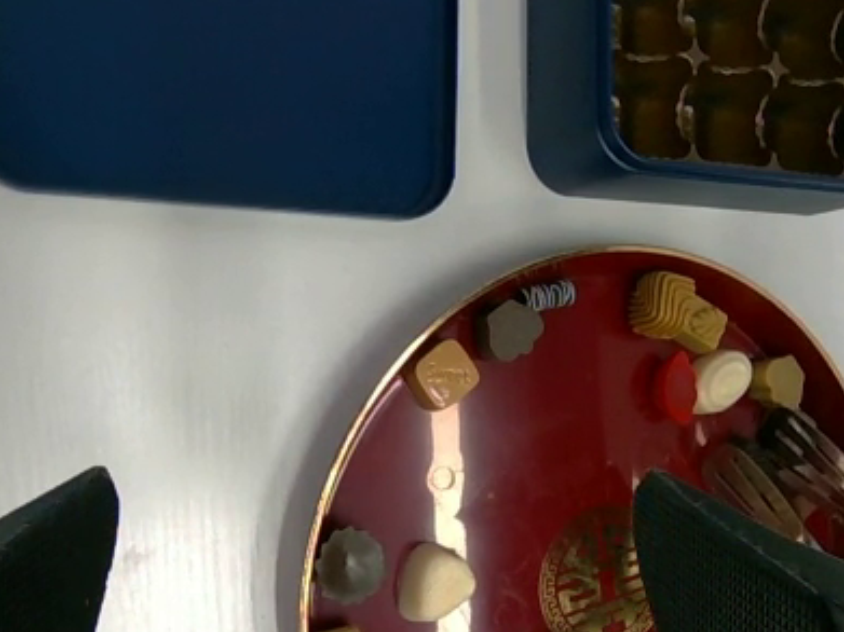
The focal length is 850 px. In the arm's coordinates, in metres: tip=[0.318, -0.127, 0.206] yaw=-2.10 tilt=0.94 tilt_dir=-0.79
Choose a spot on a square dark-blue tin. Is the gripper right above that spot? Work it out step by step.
Square dark-blue tin: pixel (732, 42)
Going straight down, the gripper lands at: (209, 447)
Gap right in the picture ≈ 0.209 m
Gap up in the picture ≈ 0.171 m
Picture right, in the arm's axes = (cos(yaw), sin(yaw)) = (cos(-2.10), sin(-2.10)) = (-0.505, -0.863)
Picture up, in the arm's axes = (-sin(yaw), cos(yaw)) = (0.863, -0.505)
Move = gap right × picture right + gap up × picture up = 0.209 × (-0.505, -0.863) + 0.171 × (0.863, -0.505) = (0.042, -0.267) m
New position = tip + move = (0.318, -0.127) + (0.042, -0.267) = (0.360, -0.394) m
Length of the move = √(0.042² + (-0.267)²) = 0.270 m
Lined up (within 0.02 m)? 0.270 ≥ 0.02, so no
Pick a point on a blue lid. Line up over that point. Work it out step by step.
Blue lid: pixel (201, 35)
Going straight down, the gripper lands at: (209, 447)
Gap right in the picture ≈ -0.006 m
Gap up in the picture ≈ 0.160 m
Picture right, in the arm's axes = (cos(yaw), sin(yaw)) = (cos(-2.10), sin(-2.10)) = (-0.505, -0.863)
Picture up, in the arm's axes = (-sin(yaw), cos(yaw)) = (0.863, -0.505)
Move = gap right × picture right + gap up × picture up = -0.006 × (-0.505, -0.863) + 0.160 × (0.863, -0.505) = (0.141, -0.076) m
New position = tip + move = (0.318, -0.127) + (0.141, -0.076) = (0.459, -0.203) m
Length of the move = √(0.141² + (-0.076)²) = 0.160 m
Lined up already (within 0.02 m)? 0.160 ≥ 0.02, so no
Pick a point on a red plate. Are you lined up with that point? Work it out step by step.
Red plate: pixel (523, 473)
Going straight down, the gripper lands at: (209, 447)
Gap right in the picture ≈ 0.135 m
Gap up in the picture ≈ -0.014 m
Picture right, in the arm's axes = (cos(yaw), sin(yaw)) = (cos(-2.10), sin(-2.10)) = (-0.505, -0.863)
Picture up, in the arm's axes = (-sin(yaw), cos(yaw)) = (0.863, -0.505)
Move = gap right × picture right + gap up × picture up = 0.135 × (-0.505, -0.863) + (-0.014) × (0.863, -0.505) = (-0.080, -0.109) m
New position = tip + move = (0.318, -0.127) + (-0.080, -0.109) = (0.238, -0.236) m
Length of the move = √((-0.080)² + (-0.109)²) = 0.135 m
Lined up (within 0.02 m)? 0.135 ≥ 0.02, so no
